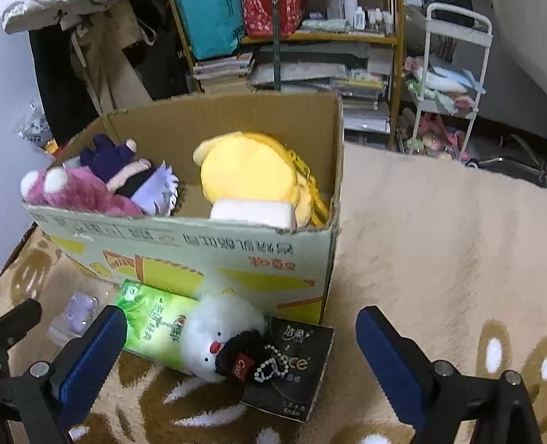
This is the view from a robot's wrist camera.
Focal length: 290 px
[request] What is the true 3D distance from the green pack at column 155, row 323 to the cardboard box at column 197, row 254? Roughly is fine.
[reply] Straight line: 7 cm.
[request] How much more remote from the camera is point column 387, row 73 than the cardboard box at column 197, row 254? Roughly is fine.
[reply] My estimate is 66 cm.
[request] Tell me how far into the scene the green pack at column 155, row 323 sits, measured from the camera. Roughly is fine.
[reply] The camera is 18 cm from the green pack at column 155, row 323.
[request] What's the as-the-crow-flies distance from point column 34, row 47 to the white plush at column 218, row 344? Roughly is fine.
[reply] Roughly 100 cm in a straight line.
